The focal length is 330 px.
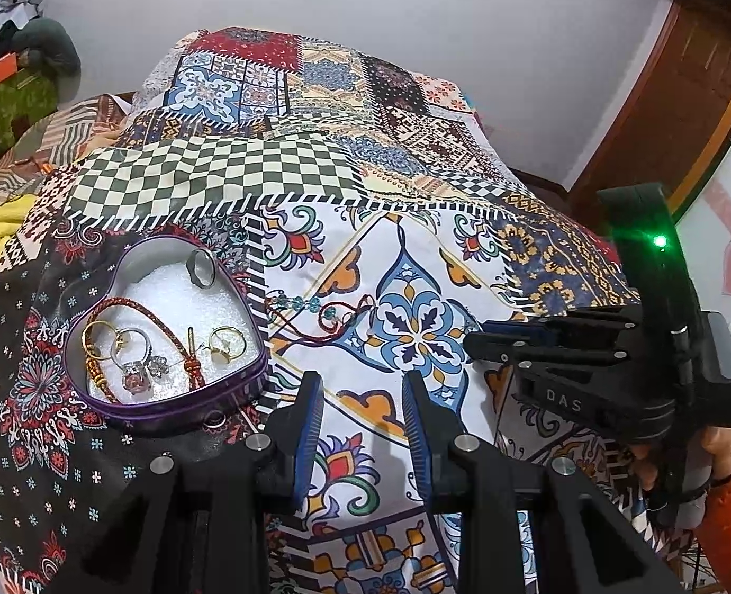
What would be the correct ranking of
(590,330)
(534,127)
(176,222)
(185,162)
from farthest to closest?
(534,127)
(185,162)
(176,222)
(590,330)

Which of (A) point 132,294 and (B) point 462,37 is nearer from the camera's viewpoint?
(A) point 132,294

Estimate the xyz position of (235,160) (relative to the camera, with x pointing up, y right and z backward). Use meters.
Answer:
(0.111, -0.105, -0.233)

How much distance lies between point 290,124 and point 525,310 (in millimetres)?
388

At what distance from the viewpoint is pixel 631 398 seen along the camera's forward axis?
0.095 meters

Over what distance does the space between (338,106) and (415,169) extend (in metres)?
0.273

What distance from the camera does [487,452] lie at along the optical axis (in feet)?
0.237

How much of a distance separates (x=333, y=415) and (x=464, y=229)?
0.602 feet

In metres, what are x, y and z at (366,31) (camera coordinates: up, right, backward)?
(1.146, 0.005, -1.059)

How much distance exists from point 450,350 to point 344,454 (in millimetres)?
101

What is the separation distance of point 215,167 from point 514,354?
0.252 m

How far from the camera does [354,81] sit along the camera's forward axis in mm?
567

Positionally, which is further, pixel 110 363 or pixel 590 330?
pixel 590 330

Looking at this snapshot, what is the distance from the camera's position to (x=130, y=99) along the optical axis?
0.589 metres

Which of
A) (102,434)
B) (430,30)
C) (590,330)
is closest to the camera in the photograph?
(102,434)

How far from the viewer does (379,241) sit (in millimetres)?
218

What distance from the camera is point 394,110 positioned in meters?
0.579

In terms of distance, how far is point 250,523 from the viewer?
0.050m

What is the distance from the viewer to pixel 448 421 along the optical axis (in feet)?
0.294

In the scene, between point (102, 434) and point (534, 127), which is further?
point (534, 127)

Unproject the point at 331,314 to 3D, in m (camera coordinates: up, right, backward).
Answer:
(-0.010, -0.020, -0.195)

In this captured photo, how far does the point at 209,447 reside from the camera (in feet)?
0.416

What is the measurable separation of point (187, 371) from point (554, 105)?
214.1 centimetres
